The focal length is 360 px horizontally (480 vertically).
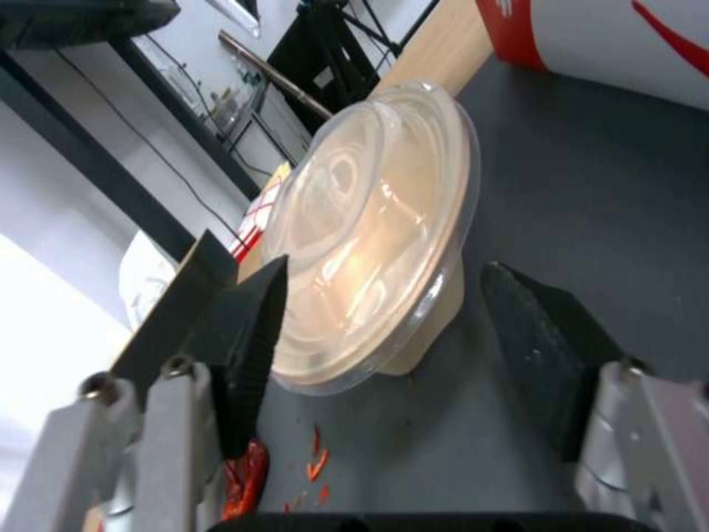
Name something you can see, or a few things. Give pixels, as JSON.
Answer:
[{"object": "bowl", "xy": [376, 244]}]

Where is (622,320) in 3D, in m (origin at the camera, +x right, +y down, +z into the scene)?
(0.109, 0.015, 0.144)

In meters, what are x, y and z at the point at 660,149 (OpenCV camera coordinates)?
(0.146, -0.043, 0.169)

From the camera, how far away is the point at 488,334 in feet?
0.64

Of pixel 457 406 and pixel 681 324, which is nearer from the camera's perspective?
pixel 681 324

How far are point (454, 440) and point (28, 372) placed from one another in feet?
2.40

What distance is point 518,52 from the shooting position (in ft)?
0.85

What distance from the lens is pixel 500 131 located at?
0.888 feet

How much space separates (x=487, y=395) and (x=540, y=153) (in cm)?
12.6

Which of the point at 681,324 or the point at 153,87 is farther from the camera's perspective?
the point at 153,87

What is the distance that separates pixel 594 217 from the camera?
176 mm

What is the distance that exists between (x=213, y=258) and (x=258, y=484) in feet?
1.12

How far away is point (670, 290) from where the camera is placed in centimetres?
13.6

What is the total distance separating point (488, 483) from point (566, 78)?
21.6 centimetres

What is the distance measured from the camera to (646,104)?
189mm

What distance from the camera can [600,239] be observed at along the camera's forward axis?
0.549 ft

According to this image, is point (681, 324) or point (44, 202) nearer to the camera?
point (681, 324)

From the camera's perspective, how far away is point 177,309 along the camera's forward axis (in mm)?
524
